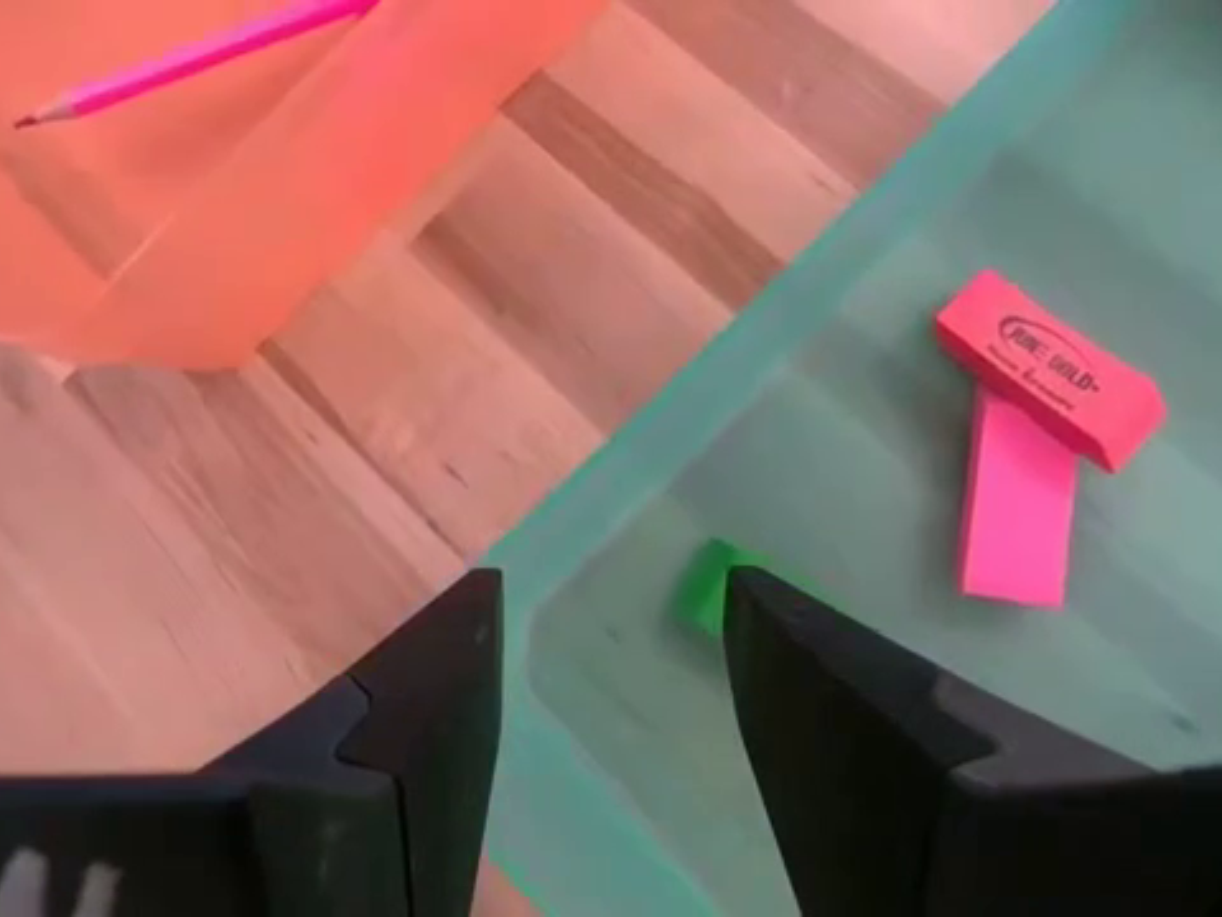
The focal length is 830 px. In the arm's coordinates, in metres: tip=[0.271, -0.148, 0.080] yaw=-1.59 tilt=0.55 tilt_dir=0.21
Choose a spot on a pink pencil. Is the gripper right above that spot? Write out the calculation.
Pink pencil: pixel (108, 98)
Where the gripper would land: (641, 602)
Gap right in the picture ≈ -0.144 m
Gap up in the picture ≈ 0.137 m
Picture right, in the arm's axes = (cos(yaw), sin(yaw)) = (cos(-1.59), sin(-1.59)) = (-0.019, -1.000)
Picture up, in the arm's axes = (-sin(yaw), cos(yaw)) = (1.000, -0.019)
Move = gap right × picture right + gap up × picture up = -0.144 × (-0.019, -1.000) + 0.137 × (1.000, -0.019) = (0.140, 0.141) m
Target = tip + move = (0.271, -0.148) + (0.140, 0.141) = (0.411, -0.007) m
Length of the move = √(0.140² + 0.141²) = 0.199 m
Lined up (within 0.02 m)? 0.199 ≥ 0.02, so no
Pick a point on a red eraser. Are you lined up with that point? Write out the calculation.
Red eraser: pixel (1034, 360)
Where the gripper would land: (641, 602)
Gap right in the picture ≈ 0.088 m
Gap up in the picture ≈ 0.053 m
Picture right, in the arm's axes = (cos(yaw), sin(yaw)) = (cos(-1.59), sin(-1.59)) = (-0.019, -1.000)
Picture up, in the arm's axes = (-sin(yaw), cos(yaw)) = (1.000, -0.019)
Move = gap right × picture right + gap up × picture up = 0.088 × (-0.019, -1.000) + 0.053 × (1.000, -0.019) = (0.051, -0.089) m
Target = tip + move = (0.271, -0.148) + (0.051, -0.089) = (0.322, -0.237) m
Length of the move = √(0.051² + (-0.089)²) = 0.103 m
Lined up (within 0.02 m)? 0.103 ≥ 0.02, so no
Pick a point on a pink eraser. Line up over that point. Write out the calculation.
Pink eraser: pixel (1024, 467)
Where the gripper would land: (641, 602)
Gap right in the picture ≈ 0.086 m
Gap up in the picture ≈ 0.030 m
Picture right, in the arm's axes = (cos(yaw), sin(yaw)) = (cos(-1.59), sin(-1.59)) = (-0.019, -1.000)
Picture up, in the arm's axes = (-sin(yaw), cos(yaw)) = (1.000, -0.019)
Move = gap right × picture right + gap up × picture up = 0.086 × (-0.019, -1.000) + 0.030 × (1.000, -0.019) = (0.028, -0.087) m
Target = tip + move = (0.271, -0.148) + (0.028, -0.087) = (0.299, -0.235) m
Length of the move = √(0.028² + (-0.087)²) = 0.091 m
Lined up to begin with (within 0.02 m)? 0.091 ≥ 0.02, so no
